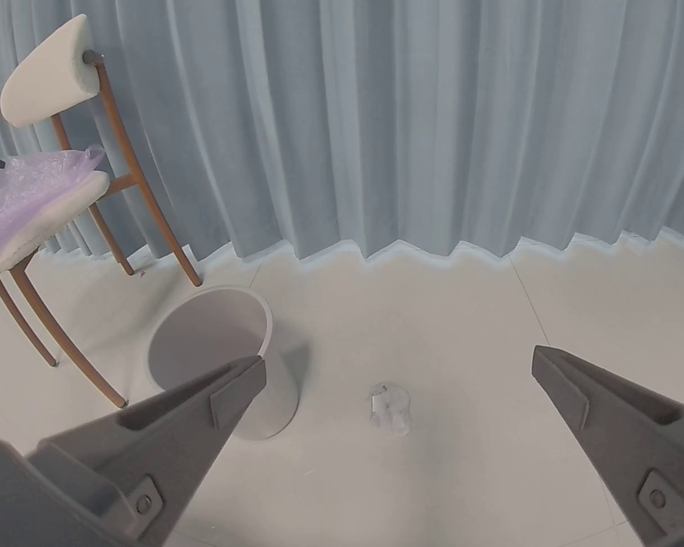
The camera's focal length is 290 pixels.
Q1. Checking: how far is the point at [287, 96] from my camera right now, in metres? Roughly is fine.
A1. 0.60 m

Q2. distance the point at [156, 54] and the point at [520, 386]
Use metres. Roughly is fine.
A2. 1.15 m

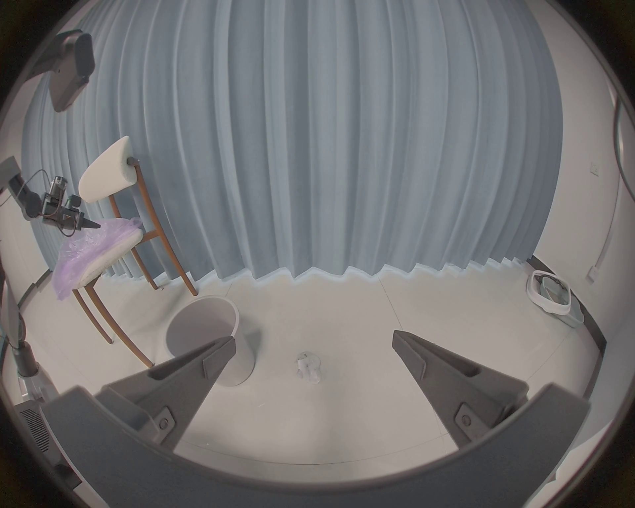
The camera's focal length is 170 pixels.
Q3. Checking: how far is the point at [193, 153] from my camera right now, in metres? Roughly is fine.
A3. 0.53 m

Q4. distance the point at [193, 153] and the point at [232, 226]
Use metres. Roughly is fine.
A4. 0.38 m

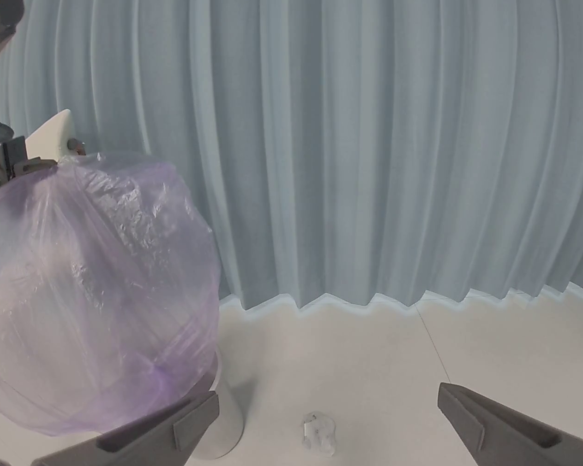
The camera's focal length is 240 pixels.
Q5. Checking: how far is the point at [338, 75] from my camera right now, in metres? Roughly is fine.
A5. 0.57 m

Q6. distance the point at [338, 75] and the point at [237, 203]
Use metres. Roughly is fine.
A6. 0.45 m

